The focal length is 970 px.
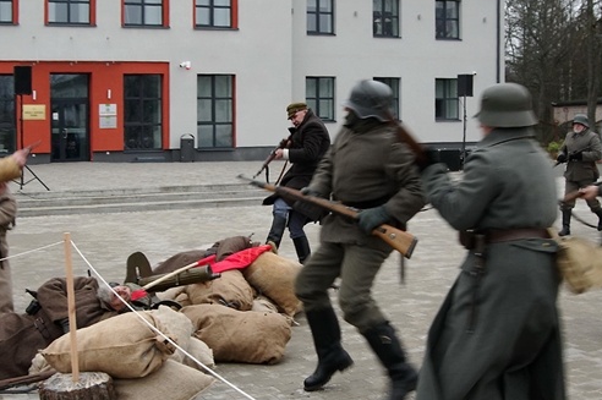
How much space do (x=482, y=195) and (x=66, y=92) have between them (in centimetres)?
2822

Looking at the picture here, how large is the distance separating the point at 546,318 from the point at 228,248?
430 cm

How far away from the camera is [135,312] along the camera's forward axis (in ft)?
19.3

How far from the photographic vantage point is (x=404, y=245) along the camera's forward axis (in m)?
5.36

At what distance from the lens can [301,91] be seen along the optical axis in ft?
117

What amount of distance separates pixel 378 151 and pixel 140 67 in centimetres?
2722

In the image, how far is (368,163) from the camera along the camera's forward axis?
567 cm

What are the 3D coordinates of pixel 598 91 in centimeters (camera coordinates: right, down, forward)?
(1566, -572, 5227)

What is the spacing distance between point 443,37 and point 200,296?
3250 cm

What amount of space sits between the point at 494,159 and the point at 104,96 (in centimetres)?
2808

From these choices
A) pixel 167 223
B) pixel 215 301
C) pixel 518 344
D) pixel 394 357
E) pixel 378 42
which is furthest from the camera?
pixel 378 42

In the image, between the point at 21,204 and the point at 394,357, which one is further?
the point at 21,204

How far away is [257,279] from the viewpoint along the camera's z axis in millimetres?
8089

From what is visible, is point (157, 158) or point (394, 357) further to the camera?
point (157, 158)

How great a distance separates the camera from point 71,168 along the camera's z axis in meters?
28.9

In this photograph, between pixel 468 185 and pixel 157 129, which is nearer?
pixel 468 185

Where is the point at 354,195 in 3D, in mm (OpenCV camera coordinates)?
(312, -28, 5751)

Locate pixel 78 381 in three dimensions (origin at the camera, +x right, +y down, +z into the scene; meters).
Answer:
(-1.25, 1.02, 5.40)

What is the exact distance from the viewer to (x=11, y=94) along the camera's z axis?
30.2 meters

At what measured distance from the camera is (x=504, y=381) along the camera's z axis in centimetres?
454

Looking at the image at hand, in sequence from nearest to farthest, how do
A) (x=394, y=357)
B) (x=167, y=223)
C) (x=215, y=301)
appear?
(x=394, y=357) → (x=215, y=301) → (x=167, y=223)

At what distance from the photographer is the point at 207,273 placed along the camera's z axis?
759 cm

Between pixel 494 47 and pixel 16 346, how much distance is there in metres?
35.2
